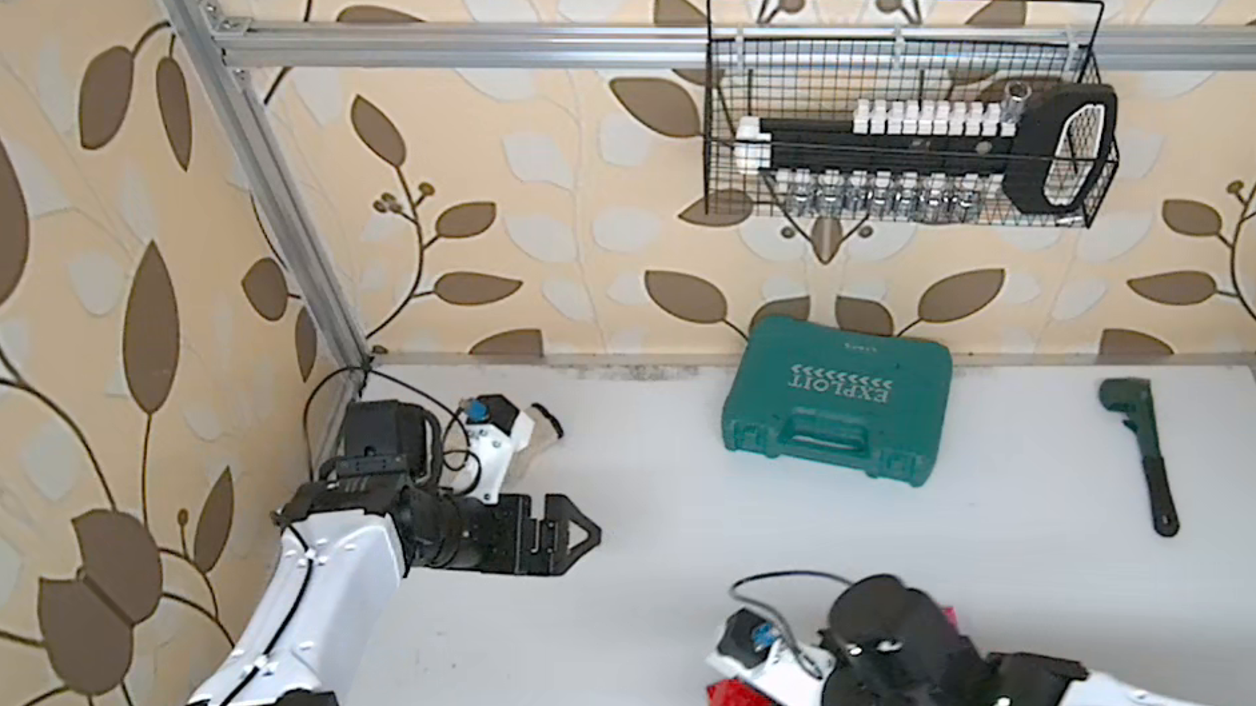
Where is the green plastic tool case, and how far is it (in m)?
(848, 395), 1.129 m
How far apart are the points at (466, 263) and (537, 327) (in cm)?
12.9
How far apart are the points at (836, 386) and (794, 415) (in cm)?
6.3
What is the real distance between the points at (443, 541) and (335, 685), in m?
0.244
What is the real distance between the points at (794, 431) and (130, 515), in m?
0.654
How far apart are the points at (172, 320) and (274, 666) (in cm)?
57.7
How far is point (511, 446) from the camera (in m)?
0.820
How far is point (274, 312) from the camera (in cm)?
109.8
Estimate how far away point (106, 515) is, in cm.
82.5
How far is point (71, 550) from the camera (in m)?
0.783
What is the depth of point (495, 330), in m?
1.242
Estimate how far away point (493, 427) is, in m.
0.802
